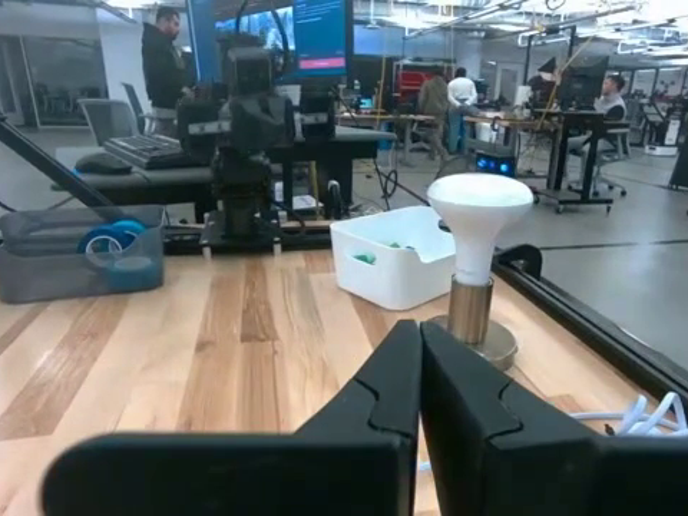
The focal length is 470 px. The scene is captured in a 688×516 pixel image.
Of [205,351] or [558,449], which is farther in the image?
[205,351]

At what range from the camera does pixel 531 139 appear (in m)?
4.868

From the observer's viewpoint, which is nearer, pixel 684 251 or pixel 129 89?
pixel 684 251

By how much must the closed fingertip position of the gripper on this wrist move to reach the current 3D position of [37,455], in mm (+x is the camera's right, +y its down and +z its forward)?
(-230, 118, 229)

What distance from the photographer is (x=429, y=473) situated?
1.035ft

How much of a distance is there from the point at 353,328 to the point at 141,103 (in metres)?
4.143

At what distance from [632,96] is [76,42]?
221.45 inches

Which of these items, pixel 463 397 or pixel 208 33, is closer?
pixel 463 397

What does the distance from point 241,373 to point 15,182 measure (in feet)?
1.749

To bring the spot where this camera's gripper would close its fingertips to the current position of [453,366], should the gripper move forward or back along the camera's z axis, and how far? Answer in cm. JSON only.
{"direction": "back", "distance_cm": 3.1}

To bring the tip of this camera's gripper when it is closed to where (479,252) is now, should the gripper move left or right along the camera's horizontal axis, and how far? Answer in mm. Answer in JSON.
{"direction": "right", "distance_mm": 106}

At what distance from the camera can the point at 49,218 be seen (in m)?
0.666

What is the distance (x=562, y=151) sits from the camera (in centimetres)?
439.5

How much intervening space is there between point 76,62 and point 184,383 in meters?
4.872

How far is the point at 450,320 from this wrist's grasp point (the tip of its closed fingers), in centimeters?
36.2

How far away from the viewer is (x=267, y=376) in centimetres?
42.8

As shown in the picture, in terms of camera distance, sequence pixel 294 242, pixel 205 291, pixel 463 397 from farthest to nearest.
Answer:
pixel 294 242 → pixel 205 291 → pixel 463 397

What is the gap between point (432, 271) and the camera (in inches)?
22.04

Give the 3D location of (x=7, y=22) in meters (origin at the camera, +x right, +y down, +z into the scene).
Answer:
(-2.869, -2.020, 4.184)

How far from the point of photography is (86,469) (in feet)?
0.116

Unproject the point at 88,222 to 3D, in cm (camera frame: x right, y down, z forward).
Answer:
(-36.0, -4.9, 68.1)

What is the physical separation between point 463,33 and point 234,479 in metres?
5.553

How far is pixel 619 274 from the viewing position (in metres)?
2.989

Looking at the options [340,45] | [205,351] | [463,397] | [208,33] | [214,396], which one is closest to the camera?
[463,397]

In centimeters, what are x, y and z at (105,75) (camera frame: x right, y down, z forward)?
(-216.1, -166.2, 437.7)

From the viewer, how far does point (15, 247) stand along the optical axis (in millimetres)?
617

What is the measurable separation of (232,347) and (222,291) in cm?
14.7
